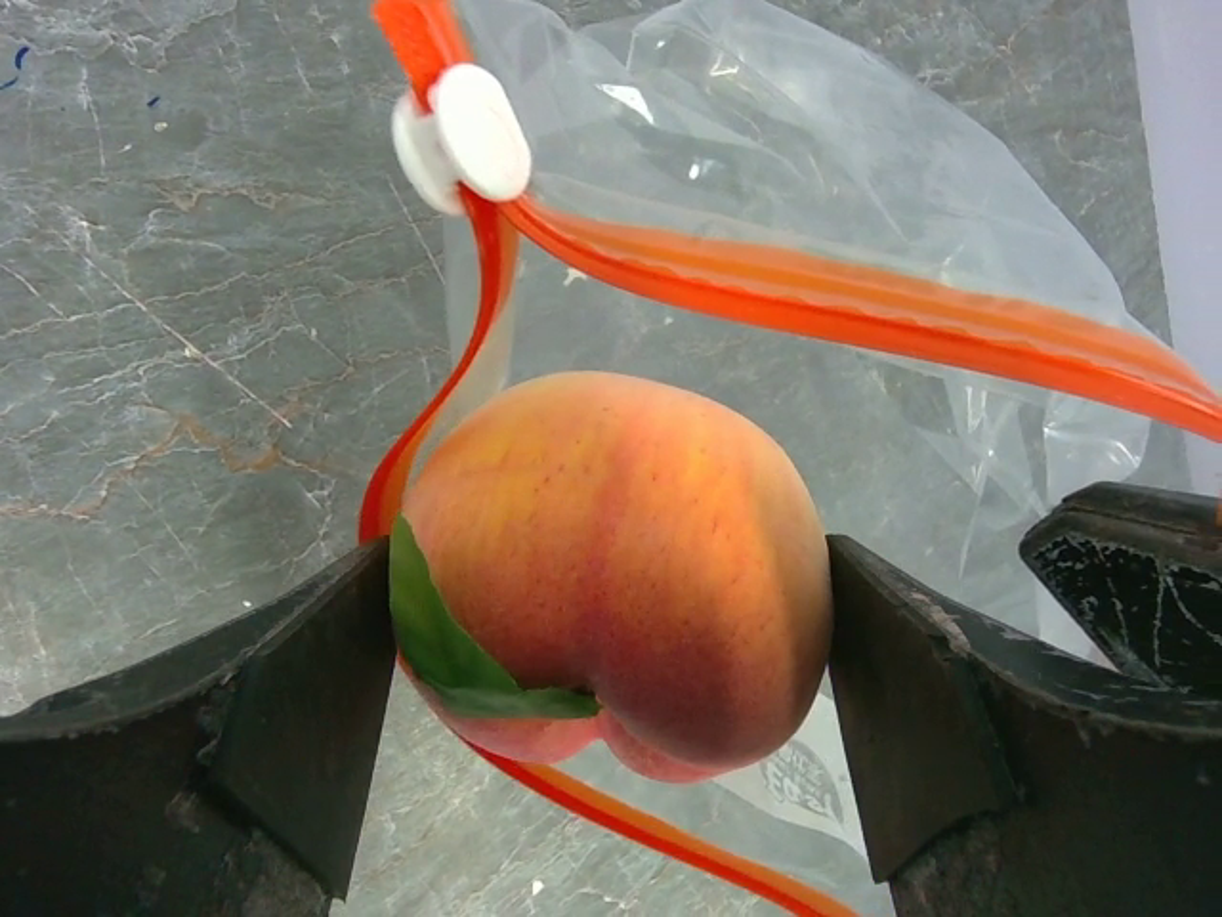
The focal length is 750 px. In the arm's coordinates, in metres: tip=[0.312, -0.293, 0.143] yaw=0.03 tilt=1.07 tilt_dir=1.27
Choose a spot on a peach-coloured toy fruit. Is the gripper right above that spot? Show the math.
Peach-coloured toy fruit: pixel (611, 566)
Spot straight below the gripper: (610, 553)
Gap right in the image ≈ -0.022 m
Gap up in the image ≈ 0.000 m
Image right, in the arm's axes = (cos(yaw), sin(yaw)) = (cos(0.03), sin(0.03)) = (1.000, 0.030)
Image up, in the arm's axes = (-sin(yaw), cos(yaw)) = (-0.030, 1.000)
Move = gap right * image right + gap up * image up = -0.022 * (1.000, 0.030) + 0.000 * (-0.030, 1.000) = (-0.022, -0.001) m
New position = tip + move = (0.312, -0.293) + (-0.022, -0.001) = (0.290, -0.294) m
Distance to move = sqrt((-0.022)^2 + (-0.001)^2) = 0.022 m
Lined up (within 0.02 m)? 0.022 >= 0.02, so no
